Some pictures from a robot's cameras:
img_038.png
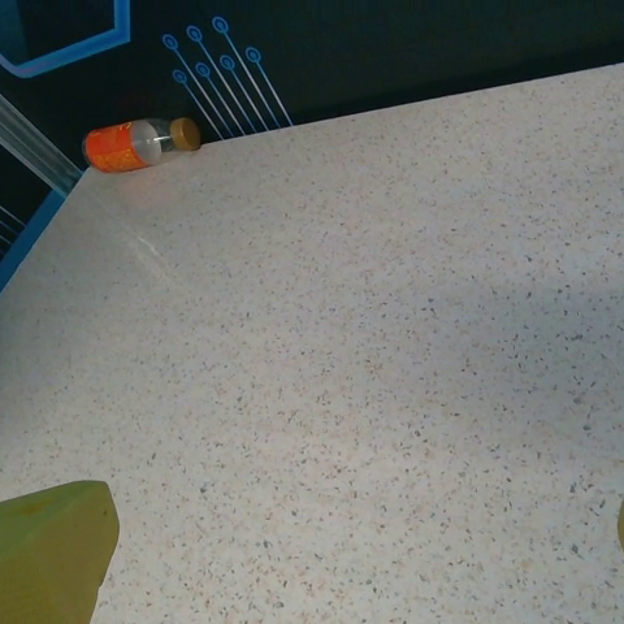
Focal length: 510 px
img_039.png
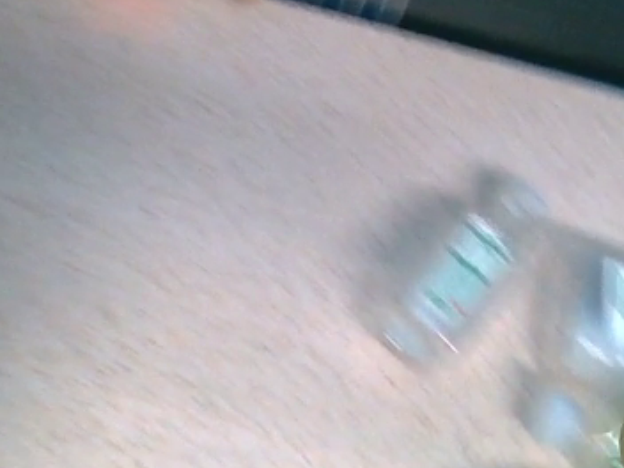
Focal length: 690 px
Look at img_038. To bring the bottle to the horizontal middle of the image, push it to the right.
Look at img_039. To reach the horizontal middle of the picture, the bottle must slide left.
